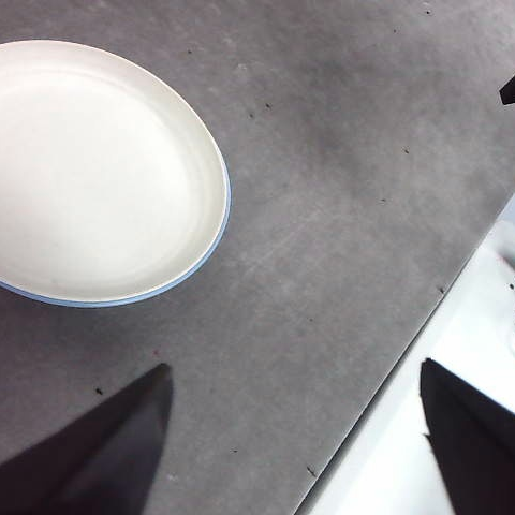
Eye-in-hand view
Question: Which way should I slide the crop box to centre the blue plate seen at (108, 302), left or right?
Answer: left

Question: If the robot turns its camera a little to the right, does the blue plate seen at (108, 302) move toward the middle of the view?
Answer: no

